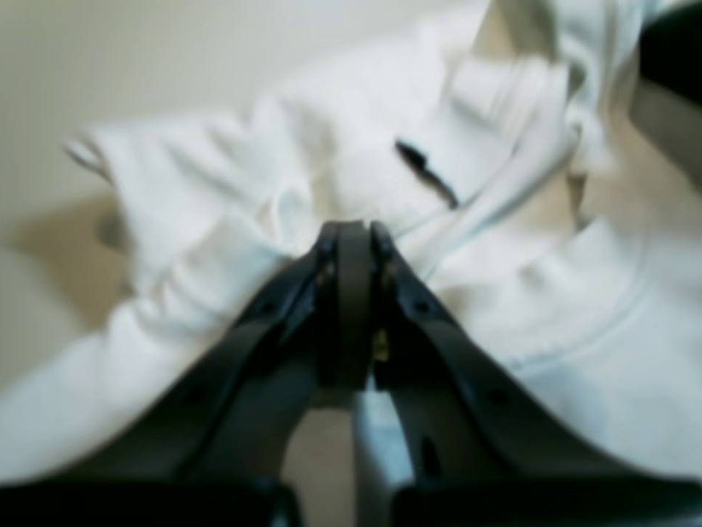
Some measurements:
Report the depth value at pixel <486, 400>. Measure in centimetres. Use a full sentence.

The camera sees pixel <486, 400> at a depth of 6.0 centimetres.

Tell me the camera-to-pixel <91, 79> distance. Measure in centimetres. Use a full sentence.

In this image, the depth of pixel <91, 79> is roughly 15.4 centimetres.

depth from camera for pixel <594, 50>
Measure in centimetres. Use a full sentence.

From where the picture was taken, pixel <594, 50> is about 15.0 centimetres away.

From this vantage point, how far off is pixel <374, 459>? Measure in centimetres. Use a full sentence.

The distance from the camera to pixel <374, 459> is 11.4 centimetres.

